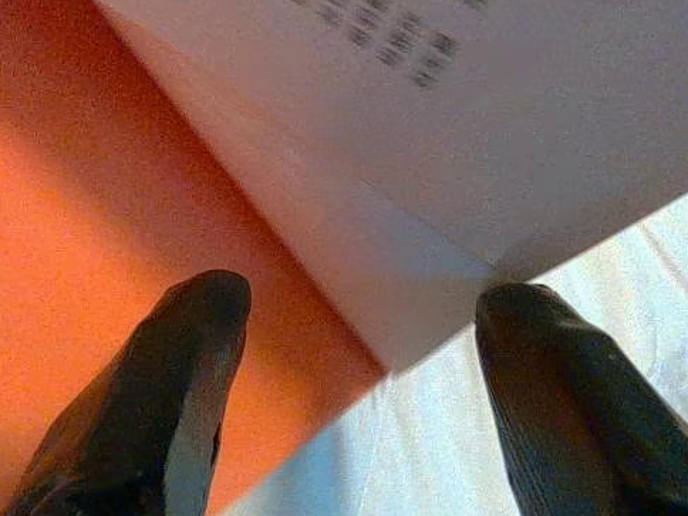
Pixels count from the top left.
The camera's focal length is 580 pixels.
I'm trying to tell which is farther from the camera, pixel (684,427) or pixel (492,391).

pixel (492,391)

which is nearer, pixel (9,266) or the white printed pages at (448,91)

white printed pages at (448,91)

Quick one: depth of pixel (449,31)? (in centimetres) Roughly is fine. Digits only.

7

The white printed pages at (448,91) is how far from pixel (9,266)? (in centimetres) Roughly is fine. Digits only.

9

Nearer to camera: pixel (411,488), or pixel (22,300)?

pixel (22,300)

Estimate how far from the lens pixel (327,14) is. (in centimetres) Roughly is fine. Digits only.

7

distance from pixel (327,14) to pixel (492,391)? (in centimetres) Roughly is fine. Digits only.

6

